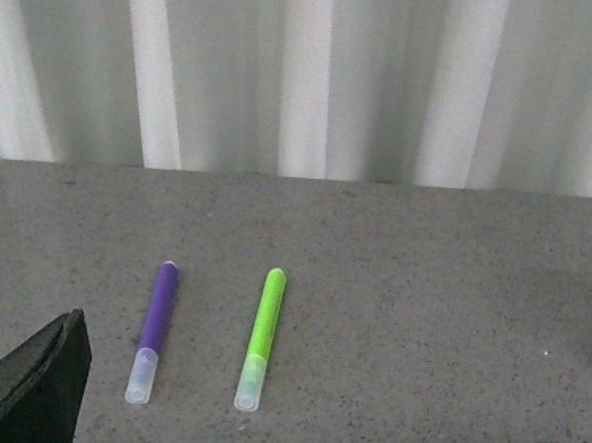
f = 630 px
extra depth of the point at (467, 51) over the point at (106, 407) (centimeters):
18.2
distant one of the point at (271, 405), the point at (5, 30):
point at (5, 30)
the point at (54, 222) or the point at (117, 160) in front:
point at (54, 222)
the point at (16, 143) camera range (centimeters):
66.6
